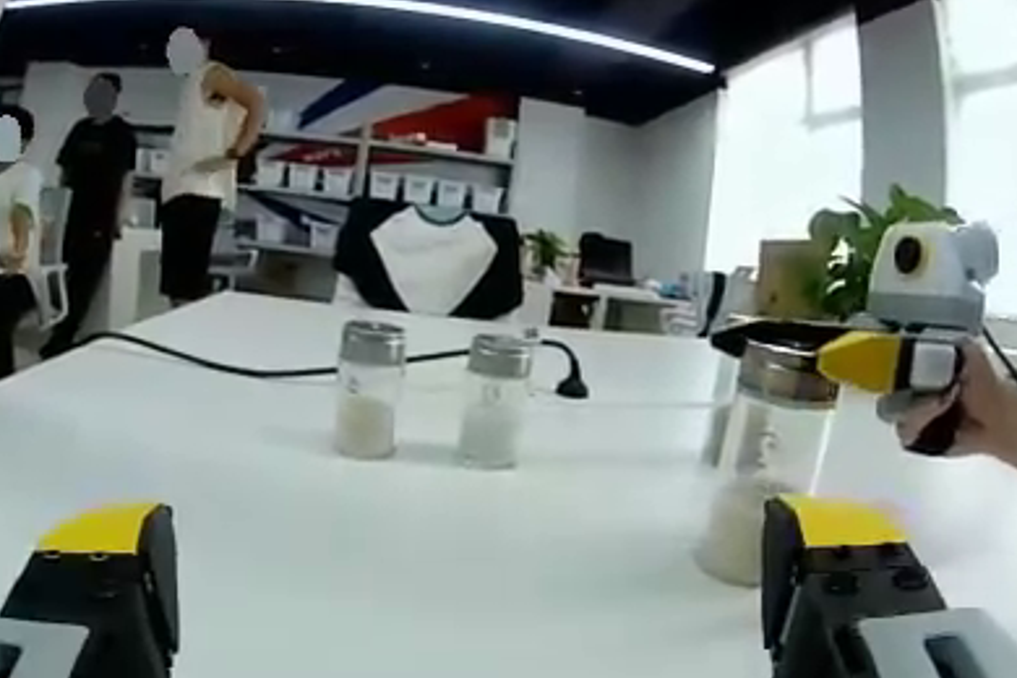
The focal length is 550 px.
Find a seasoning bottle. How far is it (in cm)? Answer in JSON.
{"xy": [371, 345], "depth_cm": 34.9}
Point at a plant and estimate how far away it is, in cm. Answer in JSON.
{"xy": [848, 235], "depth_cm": 80.7}
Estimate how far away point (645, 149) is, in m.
5.158
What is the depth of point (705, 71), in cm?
396.8
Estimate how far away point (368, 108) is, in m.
5.012
